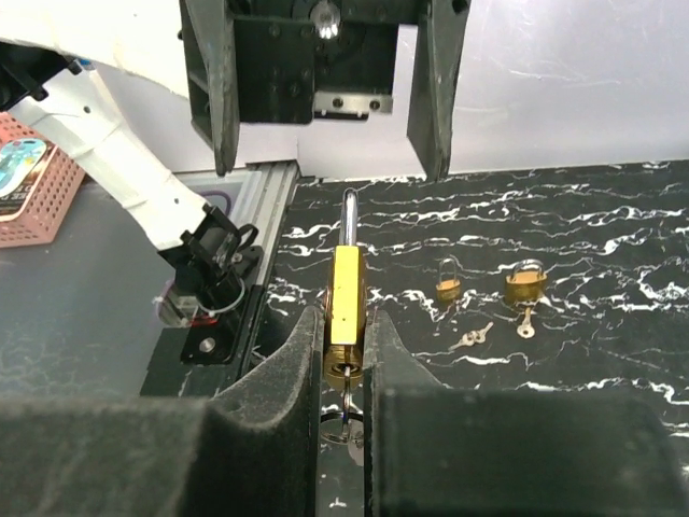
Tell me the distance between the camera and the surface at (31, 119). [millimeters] 439 millimeters
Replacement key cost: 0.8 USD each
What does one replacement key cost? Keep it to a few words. 0.8 USD
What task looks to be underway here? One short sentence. Robot arms seem to be handling a padlock, possibly to lock or unlock it with a key.
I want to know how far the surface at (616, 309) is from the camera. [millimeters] 538 millimeters
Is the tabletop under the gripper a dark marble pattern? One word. Yes
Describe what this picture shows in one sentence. A gripper holds a brass padlock with keys over a black marble-patterned surface where two smaller padlocks and some loose keys lie, with another robot arm opposite and a pink basket off to the left.
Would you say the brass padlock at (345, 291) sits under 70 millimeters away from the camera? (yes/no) no
